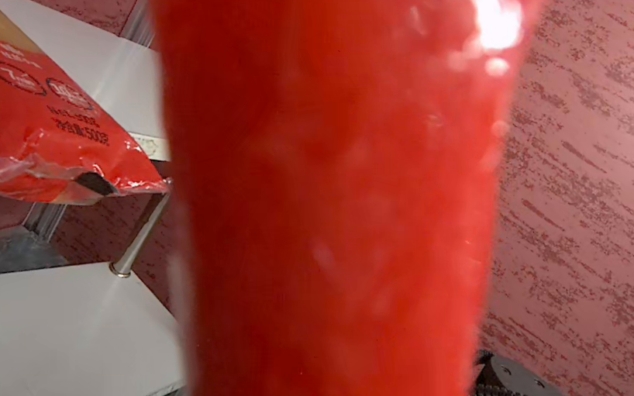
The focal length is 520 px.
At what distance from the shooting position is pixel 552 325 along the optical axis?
71.8cm

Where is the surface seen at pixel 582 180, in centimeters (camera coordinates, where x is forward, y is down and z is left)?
(68.9, -2.3, -35.1)

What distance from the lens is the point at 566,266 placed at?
2.316ft

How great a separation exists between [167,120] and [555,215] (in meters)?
0.723

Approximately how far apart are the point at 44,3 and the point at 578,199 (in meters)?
0.706

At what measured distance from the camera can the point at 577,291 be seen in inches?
27.81

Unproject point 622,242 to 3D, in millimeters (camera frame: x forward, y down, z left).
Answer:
(688, 52, -401)

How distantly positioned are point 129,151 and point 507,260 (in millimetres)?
607

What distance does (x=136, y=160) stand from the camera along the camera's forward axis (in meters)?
0.232

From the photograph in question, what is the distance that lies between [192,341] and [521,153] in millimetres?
704

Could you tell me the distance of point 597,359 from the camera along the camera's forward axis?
2.332ft

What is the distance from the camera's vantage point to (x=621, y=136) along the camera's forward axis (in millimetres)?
673

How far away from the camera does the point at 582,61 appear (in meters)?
0.672

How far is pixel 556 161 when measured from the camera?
2.273ft

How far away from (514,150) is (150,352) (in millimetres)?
521

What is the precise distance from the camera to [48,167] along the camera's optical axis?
189mm

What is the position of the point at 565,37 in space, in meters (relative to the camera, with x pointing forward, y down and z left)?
(0.673, -0.198, -0.325)
